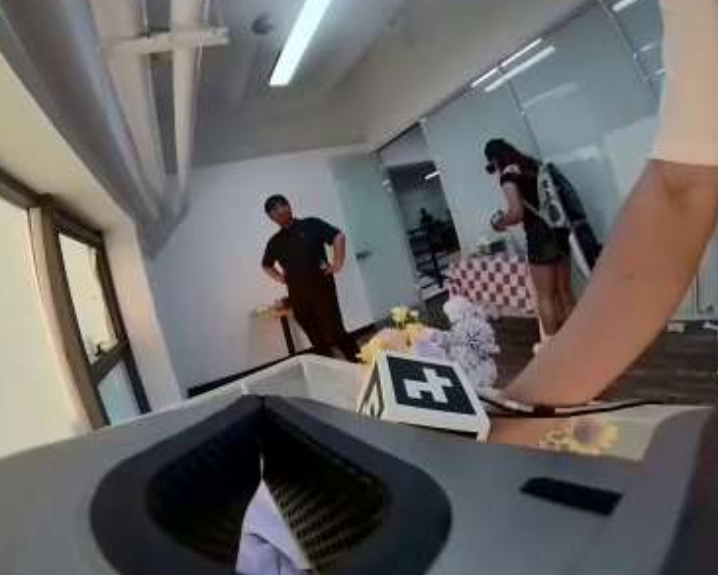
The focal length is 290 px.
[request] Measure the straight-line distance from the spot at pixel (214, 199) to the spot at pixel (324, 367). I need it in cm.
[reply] about 306.9 cm
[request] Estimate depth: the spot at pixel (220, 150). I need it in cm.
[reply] about 298.0 cm
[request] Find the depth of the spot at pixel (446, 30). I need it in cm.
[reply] about 251.8 cm
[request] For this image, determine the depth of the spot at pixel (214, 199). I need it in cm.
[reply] about 294.3 cm
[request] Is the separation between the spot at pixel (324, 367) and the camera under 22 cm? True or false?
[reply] false
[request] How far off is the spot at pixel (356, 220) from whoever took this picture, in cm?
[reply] about 390.3 cm
